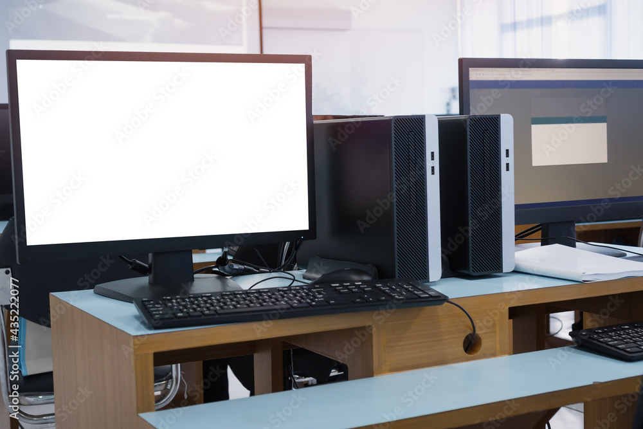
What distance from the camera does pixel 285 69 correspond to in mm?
1104

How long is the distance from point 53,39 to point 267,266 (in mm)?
2897

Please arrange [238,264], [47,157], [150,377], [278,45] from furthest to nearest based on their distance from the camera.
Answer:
1. [278,45]
2. [238,264]
3. [47,157]
4. [150,377]

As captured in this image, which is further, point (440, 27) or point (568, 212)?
point (440, 27)

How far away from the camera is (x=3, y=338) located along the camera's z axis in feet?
5.13

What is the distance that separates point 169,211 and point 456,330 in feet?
1.66

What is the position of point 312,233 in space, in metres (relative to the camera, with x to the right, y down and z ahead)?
(-0.02, 0.03, 1.14)

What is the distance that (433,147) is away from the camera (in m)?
1.07

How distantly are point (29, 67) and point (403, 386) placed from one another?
0.73m

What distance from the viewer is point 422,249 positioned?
1077mm

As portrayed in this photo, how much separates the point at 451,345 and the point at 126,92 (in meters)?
0.66

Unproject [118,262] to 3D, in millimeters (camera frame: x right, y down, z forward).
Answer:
(-504, 118, 1558)

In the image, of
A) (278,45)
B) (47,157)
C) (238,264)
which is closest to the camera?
(47,157)

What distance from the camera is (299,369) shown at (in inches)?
77.9

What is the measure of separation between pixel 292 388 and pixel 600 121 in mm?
998

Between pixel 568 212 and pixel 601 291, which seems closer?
pixel 601 291

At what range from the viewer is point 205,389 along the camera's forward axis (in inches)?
85.1

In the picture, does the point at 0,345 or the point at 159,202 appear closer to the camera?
the point at 159,202

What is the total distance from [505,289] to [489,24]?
365 centimetres

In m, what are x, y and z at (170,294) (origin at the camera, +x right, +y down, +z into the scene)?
(-0.24, 0.13, 1.01)

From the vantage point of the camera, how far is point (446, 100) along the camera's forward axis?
4.36 meters

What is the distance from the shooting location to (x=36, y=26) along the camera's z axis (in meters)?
3.63

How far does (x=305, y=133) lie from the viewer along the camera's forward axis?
1.12 meters
